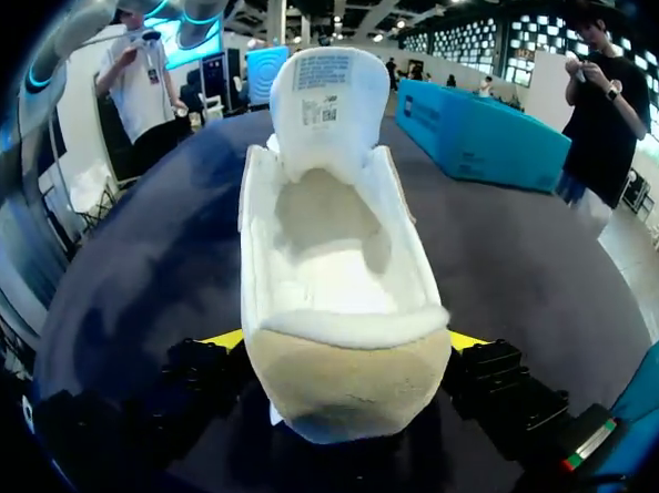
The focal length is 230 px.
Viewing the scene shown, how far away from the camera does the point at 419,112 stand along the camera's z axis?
0.410 m

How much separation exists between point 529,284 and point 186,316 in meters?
0.333

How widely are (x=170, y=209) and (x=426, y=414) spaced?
378 millimetres

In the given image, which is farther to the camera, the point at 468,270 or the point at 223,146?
the point at 223,146

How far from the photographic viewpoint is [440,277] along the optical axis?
0.192m

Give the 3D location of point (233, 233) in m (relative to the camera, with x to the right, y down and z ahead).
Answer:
(-0.105, -0.014, 0.241)

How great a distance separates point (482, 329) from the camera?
0.494ft

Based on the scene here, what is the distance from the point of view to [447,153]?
1.074 feet

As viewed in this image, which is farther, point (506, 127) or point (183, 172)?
point (183, 172)

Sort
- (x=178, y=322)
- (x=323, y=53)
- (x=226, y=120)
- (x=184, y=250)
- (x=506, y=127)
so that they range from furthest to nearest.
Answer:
1. (x=226, y=120)
2. (x=506, y=127)
3. (x=184, y=250)
4. (x=178, y=322)
5. (x=323, y=53)

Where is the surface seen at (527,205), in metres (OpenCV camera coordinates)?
(0.337, -0.071, 0.289)

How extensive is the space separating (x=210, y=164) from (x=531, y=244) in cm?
54.7

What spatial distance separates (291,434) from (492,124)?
17.10 inches

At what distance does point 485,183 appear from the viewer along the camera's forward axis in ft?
1.082

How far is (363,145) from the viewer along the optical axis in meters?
0.146

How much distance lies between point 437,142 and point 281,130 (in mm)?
333

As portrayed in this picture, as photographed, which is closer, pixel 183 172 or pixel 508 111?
pixel 508 111

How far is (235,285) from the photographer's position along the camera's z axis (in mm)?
191

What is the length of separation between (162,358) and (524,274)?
0.354m

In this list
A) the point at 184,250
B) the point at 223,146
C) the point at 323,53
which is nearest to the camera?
the point at 323,53

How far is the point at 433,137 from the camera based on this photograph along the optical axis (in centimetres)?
36.9

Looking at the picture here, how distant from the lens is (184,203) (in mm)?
292

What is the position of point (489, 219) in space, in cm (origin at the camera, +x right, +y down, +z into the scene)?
(21.1, -3.6, 25.4)
